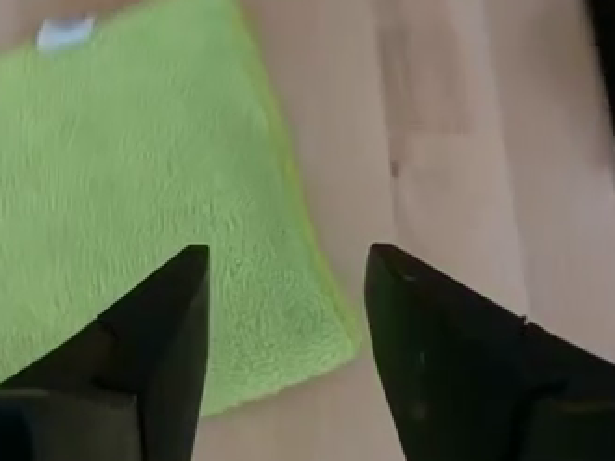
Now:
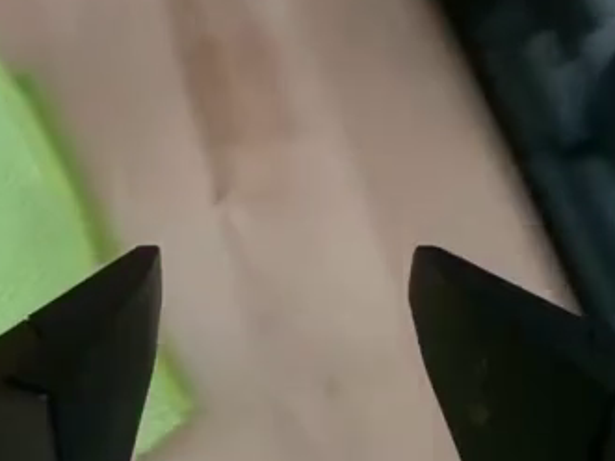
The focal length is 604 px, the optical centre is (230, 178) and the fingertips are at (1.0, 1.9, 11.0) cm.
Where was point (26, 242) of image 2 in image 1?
[234, 172]
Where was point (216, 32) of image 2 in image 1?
[412, 22]
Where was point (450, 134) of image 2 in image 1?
[590, 165]
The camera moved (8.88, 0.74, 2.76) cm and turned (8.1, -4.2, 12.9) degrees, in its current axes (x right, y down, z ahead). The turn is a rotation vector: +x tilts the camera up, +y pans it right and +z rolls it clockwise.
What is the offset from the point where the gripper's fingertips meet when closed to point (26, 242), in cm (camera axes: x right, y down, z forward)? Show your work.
Match in image 1: (234, 172)
Lens distortion: small
Corrected for the turn = (234, 172) rotated by (-8.1, 4.2, -12.9) degrees = (287, 252)
Disparity in x = 287 - 26 = 261 px
Pixels from centre = 287 - 230 = 57 px
Depth = (focal length × move right - pixels from centre × move ahead) / disparity = (604 × 8.88 - 57 × 2.76) / 261 = (5363.52 - 157.32) / 261 = 5206.2 / 261 = 19.9 cm
Right of the camera = (x - centre x) × depth / focal length = (26 - 230) × 19.9 / 604 = -6.7 cm
Down from the camera = (y - centre y) × depth / focal length = (242 - 178) × 19.9 / 604 = 2.1 cm
From the fingertips = (right, down, depth) - fingertips = (-6.7, 2.1, 19.9) - (1.0, 1.9, 11.0) = (-7.7, 0.2, 8.9) cm
Between the fingers? no
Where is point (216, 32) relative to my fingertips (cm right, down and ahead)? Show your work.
Match in image 1: (412, 22)
Lens distortion: small
Corrected for the turn = (412, 22) rotated by (-8.1, 4.2, -12.9) degrees = (425, 66)
Disparity in x = 425 - 216 = 209 px
Pixels from centre = 425 - 230 = 195 px
Depth = (focal length × move right - pixels from centre × move ahead) / disparity = (604 × 8.88 - 195 × 2.76) / 209 = (5363.52 - 538.2) / 209 = 4825.32 / 209 = 23.1 cm
Right of the camera = (x - centre x) × depth / focal length = (216 - 230) × 23.1 / 604 = -0.5 cm
Down from the camera = (y - centre y) × depth / focal length = (32 - 178) × 23.1 / 604 = -5.6 cm
From the fingertips = (right, down, depth) - fingertips = (-0.5, -5.6, 23.1) - (1.0, 1.9, 11.0) = (-1.5, -7.5, 12.1) cm
Between the fingers? no
